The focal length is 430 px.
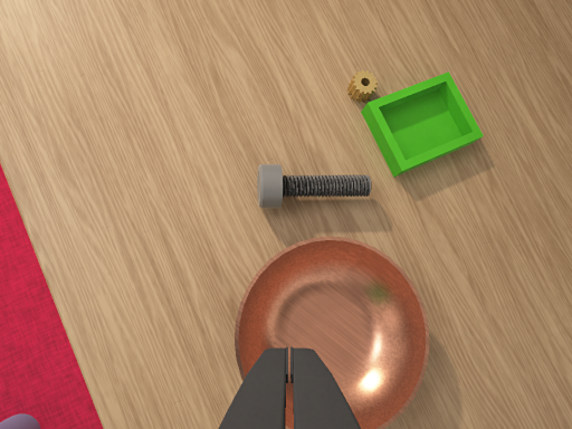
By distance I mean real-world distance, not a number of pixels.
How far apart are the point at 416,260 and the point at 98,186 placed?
289 millimetres

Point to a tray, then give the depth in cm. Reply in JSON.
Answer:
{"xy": [420, 123], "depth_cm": 42.1}

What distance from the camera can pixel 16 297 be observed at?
1.006 metres

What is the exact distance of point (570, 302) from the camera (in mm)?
408

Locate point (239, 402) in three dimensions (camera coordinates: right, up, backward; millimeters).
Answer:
(-14, -56, -129)

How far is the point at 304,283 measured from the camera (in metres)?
0.369

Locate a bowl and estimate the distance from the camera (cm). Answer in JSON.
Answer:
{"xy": [341, 323], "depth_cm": 36.9}

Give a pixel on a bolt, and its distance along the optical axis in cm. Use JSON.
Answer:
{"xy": [305, 186], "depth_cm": 36.5}

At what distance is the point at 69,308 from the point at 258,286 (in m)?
0.153

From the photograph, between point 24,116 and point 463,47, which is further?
point 463,47

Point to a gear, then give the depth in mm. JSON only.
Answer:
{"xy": [362, 86], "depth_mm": 402}

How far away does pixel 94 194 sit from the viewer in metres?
0.366

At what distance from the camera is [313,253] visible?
1.166ft

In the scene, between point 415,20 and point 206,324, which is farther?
point 415,20

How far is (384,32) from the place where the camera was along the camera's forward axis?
0.440m

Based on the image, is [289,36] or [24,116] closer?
[24,116]

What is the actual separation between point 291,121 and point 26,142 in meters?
0.232

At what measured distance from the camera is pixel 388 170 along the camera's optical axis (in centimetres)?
40.9

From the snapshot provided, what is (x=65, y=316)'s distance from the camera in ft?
1.127

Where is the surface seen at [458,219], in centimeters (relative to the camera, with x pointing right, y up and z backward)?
(16.4, -0.5, -40.9)

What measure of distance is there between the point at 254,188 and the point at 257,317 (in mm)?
115
